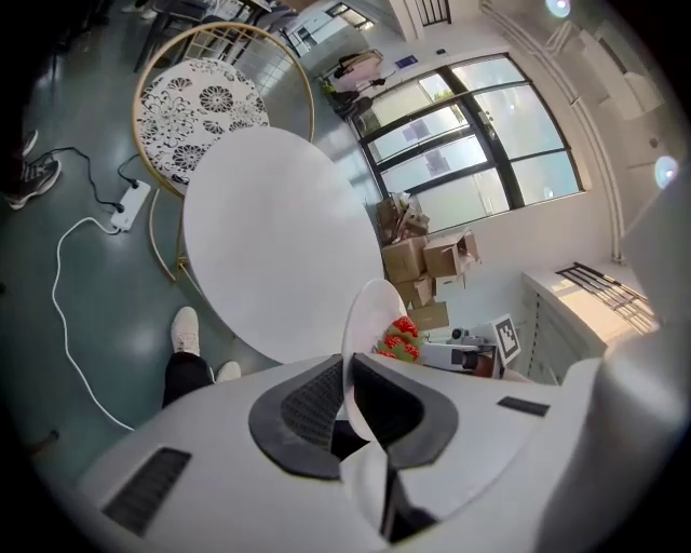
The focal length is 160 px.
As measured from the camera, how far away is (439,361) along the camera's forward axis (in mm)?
178

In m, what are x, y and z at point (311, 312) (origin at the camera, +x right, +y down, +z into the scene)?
(-0.054, 0.056, 0.238)

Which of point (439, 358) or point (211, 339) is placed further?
point (211, 339)

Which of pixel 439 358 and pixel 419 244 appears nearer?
pixel 439 358

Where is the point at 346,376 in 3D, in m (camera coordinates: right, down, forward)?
(-0.001, 0.068, 0.100)

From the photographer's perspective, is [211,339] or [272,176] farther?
[211,339]

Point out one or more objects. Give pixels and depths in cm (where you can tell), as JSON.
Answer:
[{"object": "plate", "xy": [365, 324]}, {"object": "table", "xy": [275, 238], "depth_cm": 21.6}]

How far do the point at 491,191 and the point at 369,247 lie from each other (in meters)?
3.650

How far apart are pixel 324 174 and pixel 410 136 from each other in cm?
379.7

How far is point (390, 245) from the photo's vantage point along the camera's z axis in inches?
96.20

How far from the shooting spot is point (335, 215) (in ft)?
1.190

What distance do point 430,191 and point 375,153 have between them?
148.6 cm

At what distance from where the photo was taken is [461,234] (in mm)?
2309

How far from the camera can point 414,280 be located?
2.343m

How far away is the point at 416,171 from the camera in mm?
2915

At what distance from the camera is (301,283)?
238 millimetres

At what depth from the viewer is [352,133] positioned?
3.010 m

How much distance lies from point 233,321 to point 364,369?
0.137 meters
